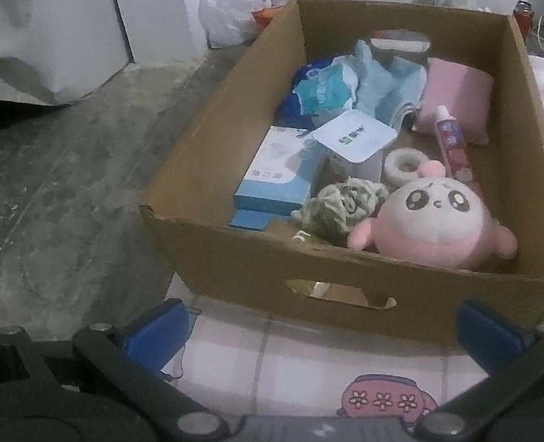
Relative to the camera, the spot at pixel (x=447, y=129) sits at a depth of 397 millimeters.
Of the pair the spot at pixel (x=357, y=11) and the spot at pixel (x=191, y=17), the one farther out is the spot at pixel (x=191, y=17).
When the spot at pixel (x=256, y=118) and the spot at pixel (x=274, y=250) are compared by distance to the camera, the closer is the spot at pixel (x=274, y=250).
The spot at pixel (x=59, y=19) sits 1126 millimeters from the camera.
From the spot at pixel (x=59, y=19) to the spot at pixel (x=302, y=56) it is 1046 millimeters.
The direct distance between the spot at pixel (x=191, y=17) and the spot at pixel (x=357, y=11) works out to 1048 millimeters.
